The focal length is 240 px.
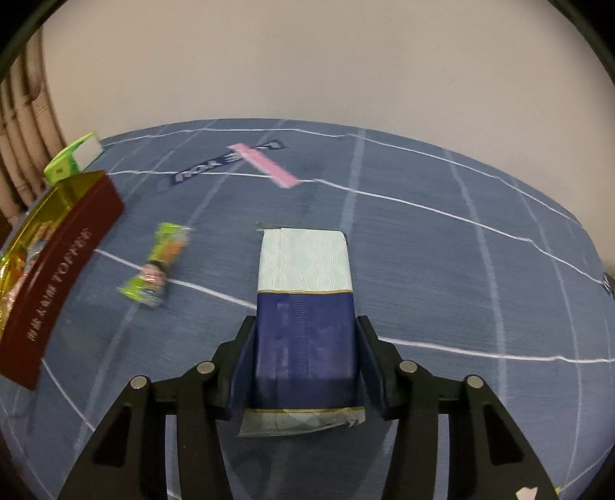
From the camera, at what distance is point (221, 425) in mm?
92

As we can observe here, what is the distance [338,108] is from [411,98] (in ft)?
0.350

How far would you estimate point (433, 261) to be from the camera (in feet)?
0.502

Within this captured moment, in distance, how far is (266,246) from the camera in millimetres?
139

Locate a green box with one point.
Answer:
(72, 160)

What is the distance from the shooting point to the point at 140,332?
0.394 feet

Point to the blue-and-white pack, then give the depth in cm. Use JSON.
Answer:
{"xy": [306, 307], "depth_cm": 11.5}

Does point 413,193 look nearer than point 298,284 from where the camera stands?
No

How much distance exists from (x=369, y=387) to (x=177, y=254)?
0.152 meters

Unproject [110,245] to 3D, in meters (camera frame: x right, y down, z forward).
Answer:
(-0.184, -0.016, 0.166)

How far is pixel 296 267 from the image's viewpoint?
5.08 inches

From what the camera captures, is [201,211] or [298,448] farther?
[201,211]

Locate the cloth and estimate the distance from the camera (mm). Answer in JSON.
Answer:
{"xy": [461, 269], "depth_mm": 148}

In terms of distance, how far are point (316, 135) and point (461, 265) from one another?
232 mm

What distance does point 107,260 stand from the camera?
0.156 m

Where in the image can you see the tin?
[62,284]

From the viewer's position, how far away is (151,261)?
0.133 metres

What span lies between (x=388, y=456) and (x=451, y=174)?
0.278 metres

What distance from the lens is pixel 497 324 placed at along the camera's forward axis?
0.120 metres

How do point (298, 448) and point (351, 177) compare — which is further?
point (351, 177)

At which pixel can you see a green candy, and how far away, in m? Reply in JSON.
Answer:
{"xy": [157, 266], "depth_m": 0.132}

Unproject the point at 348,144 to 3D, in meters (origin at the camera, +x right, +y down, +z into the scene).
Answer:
(0.051, -0.142, 0.258)
